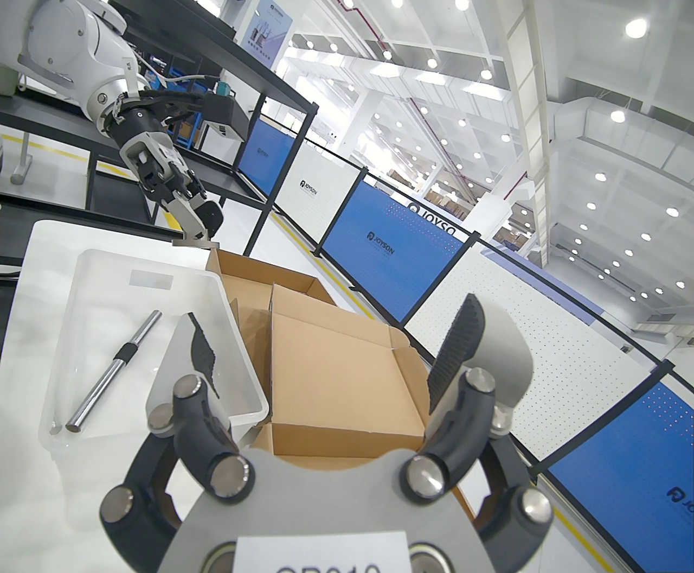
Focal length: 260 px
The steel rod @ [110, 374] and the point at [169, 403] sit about 340 mm from each other.
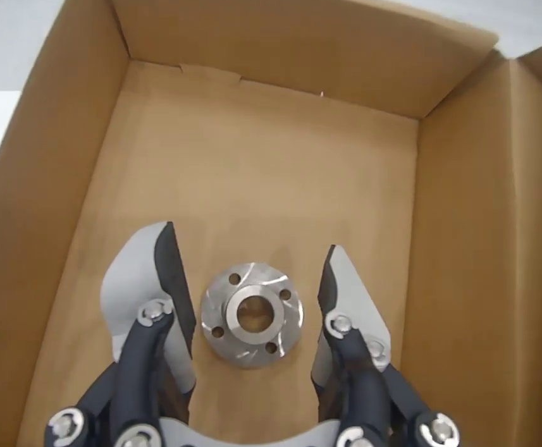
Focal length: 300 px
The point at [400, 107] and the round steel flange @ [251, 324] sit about 171 mm from each other.
